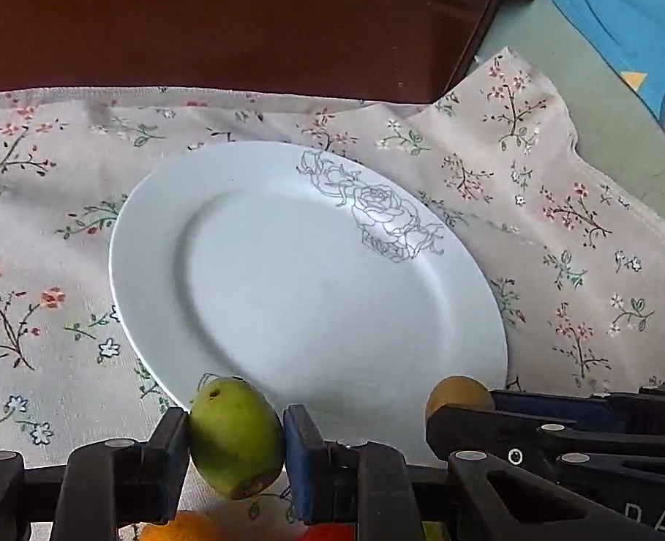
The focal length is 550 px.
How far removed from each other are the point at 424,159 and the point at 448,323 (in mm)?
153

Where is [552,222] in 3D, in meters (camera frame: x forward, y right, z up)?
(0.390, 0.168, 0.037)

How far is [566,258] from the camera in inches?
15.16

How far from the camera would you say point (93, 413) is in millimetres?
186

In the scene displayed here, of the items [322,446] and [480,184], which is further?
[480,184]

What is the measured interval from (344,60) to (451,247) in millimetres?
153

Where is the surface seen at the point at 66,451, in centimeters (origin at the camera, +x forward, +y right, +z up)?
(17.2, -9.4, -6.6)

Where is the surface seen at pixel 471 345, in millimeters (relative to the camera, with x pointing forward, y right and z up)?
(276, 73, -38)

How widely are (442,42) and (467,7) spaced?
1.36 inches

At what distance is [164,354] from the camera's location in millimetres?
200

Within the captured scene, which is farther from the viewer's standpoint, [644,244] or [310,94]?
[310,94]

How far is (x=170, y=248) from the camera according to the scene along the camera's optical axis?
243 mm

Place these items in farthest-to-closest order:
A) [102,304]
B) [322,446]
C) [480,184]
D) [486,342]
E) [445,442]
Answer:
[480,184] → [486,342] → [102,304] → [445,442] → [322,446]

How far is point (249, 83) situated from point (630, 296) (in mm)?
298

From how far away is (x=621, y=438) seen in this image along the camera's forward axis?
12.7cm

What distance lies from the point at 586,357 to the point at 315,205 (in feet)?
0.654

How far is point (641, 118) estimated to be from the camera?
0.317m

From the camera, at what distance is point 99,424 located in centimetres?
18.4

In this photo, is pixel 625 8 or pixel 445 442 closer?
pixel 445 442

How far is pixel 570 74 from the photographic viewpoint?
360 mm

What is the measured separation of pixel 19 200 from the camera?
9.11 inches

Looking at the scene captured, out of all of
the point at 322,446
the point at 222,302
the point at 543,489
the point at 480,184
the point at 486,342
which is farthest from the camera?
the point at 480,184

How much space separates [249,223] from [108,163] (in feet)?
0.275
